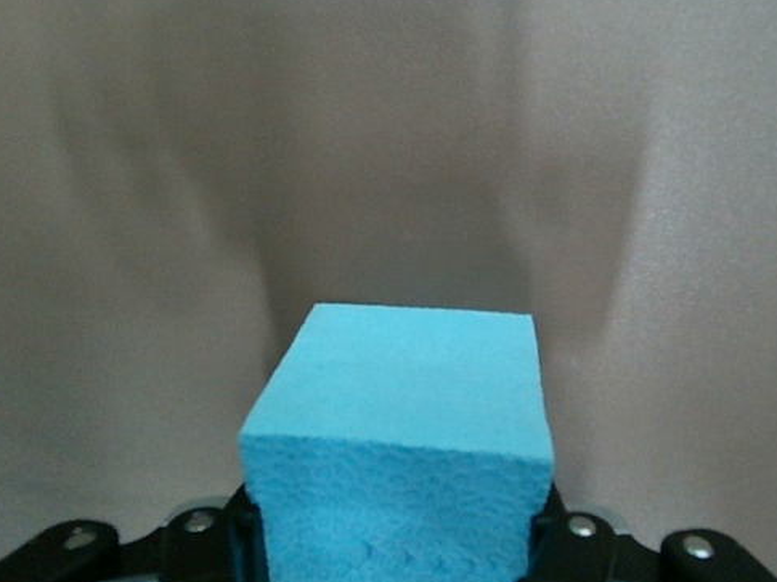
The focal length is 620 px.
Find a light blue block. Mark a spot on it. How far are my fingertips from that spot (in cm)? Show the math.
Where the fingertips would meet: pixel (407, 488), depth ≈ 16.4 cm
Light blue block: pixel (397, 443), depth ≈ 11.2 cm
Forward = object depth - fingertip depth = 11.2 - 16.4 = -5.2 cm
Right of the fingertips ≈ 0.1 cm
Down from the fingertips ≈ -2.8 cm
Straight-line distance = √(forward² + right² + down²) = √((-5.2)² + 0.1² + (-2.8)²) = 5.9 cm
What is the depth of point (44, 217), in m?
0.170
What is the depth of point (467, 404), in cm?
12.4
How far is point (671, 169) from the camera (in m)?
0.144
